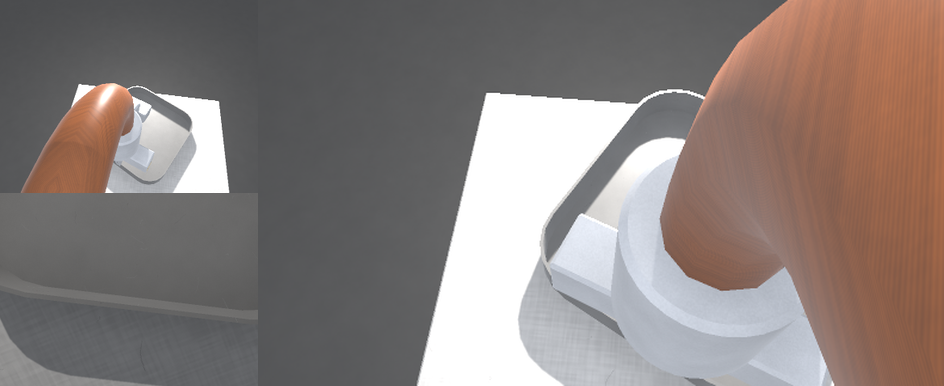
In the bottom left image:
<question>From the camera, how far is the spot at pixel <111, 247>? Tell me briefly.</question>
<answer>About 10.0in.</answer>
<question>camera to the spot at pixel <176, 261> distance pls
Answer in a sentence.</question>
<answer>I'd say 9.8in.</answer>
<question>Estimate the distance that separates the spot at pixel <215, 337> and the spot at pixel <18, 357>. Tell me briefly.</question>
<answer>5.9in or so.</answer>
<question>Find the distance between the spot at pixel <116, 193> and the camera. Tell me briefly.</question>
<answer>Roughly 9.8in from the viewpoint.</answer>
